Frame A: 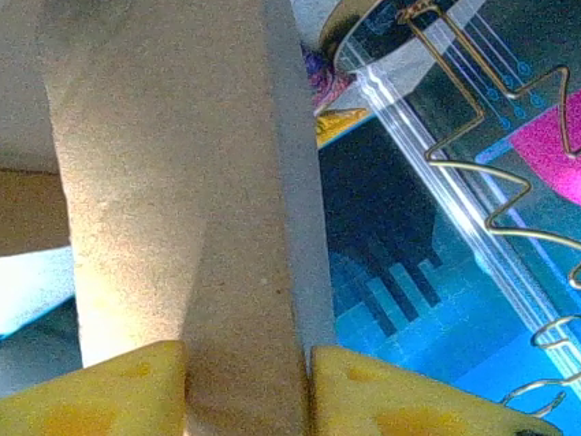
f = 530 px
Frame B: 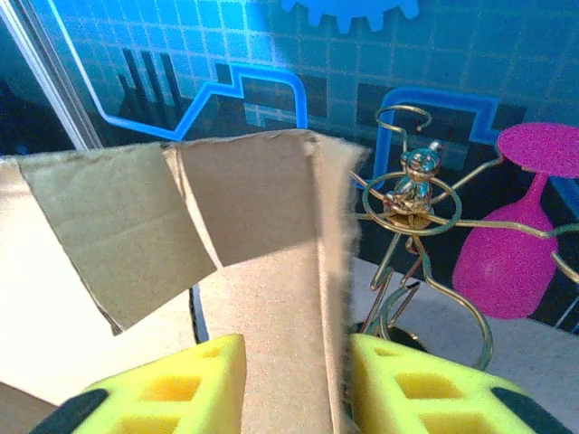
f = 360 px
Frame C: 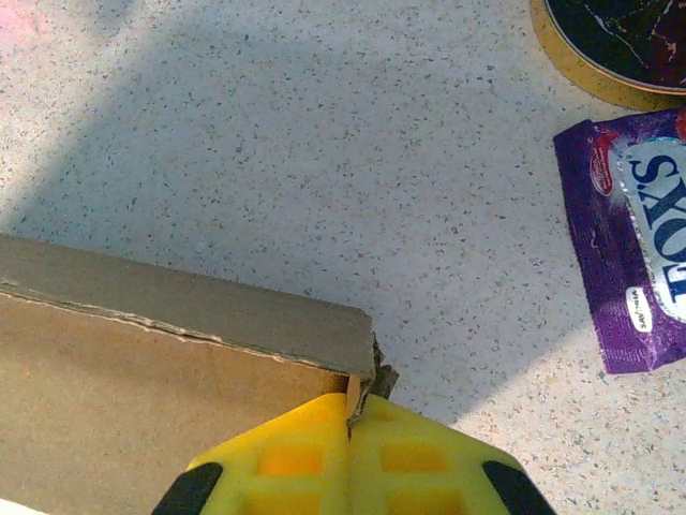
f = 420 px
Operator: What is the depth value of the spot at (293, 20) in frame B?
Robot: About 404 mm.
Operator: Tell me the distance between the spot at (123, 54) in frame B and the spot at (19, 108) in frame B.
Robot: About 271 mm.
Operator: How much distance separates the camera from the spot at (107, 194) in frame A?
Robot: About 104 mm.
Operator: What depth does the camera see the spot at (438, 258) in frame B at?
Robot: About 510 mm.
